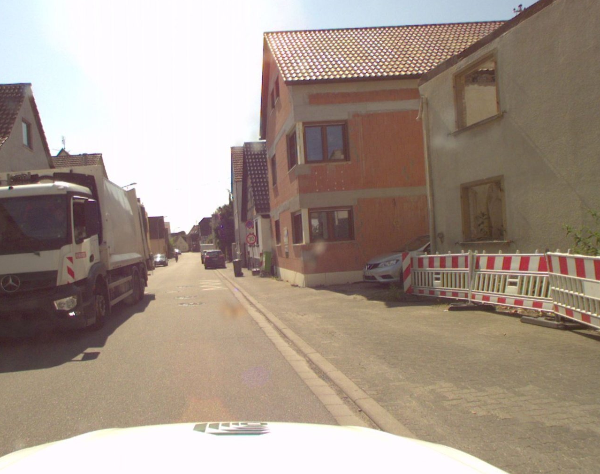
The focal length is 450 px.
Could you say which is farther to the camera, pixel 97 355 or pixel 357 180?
pixel 357 180

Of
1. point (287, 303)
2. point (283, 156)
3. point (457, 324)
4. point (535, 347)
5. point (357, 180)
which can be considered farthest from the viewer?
point (283, 156)

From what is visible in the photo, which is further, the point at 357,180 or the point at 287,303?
the point at 357,180

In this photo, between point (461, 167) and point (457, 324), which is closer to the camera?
point (457, 324)

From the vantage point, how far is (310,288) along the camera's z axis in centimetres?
1553

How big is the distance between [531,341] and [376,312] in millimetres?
3683

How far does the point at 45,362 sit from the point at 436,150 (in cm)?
1005

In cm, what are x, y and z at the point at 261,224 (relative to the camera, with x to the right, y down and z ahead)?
(-226, -63, 2444)

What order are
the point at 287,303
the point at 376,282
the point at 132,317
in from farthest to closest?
1. the point at 376,282
2. the point at 287,303
3. the point at 132,317

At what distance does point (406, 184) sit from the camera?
55.2 ft

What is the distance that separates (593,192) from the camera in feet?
27.2

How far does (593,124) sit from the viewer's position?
8.20 meters

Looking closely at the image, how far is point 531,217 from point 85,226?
29.5 feet

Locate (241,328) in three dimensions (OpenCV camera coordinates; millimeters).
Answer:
(-1205, 1783, 8807)

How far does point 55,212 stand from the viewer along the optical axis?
9.49 metres

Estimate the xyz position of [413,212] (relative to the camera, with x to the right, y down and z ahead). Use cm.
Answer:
(380, -81, 1688)

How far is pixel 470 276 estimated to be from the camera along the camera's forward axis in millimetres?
9769

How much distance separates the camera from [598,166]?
817cm

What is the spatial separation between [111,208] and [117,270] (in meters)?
2.65

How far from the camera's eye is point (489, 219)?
497 inches

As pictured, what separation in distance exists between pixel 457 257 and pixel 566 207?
2.12 metres

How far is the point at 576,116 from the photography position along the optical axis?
27.7 ft

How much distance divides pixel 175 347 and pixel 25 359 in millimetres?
2298
